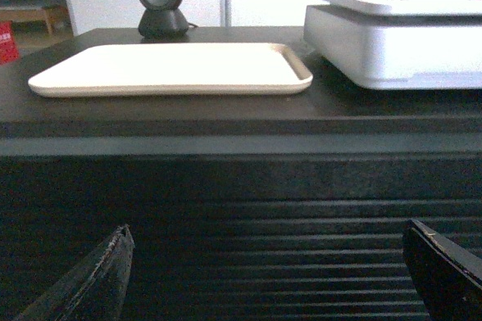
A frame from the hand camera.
Suppose you drive the end effector forward by 10 centimeters. Would you still come up short of the scale at x=392, y=41? Yes or no? -> yes
Does the scale at x=392, y=41 appear on the left or right relative to the tool tip? -> right
How much up-down offset separates the scale at x=392, y=41 from the TCP's approach line in the tool frame? -> 1.9 centimeters up
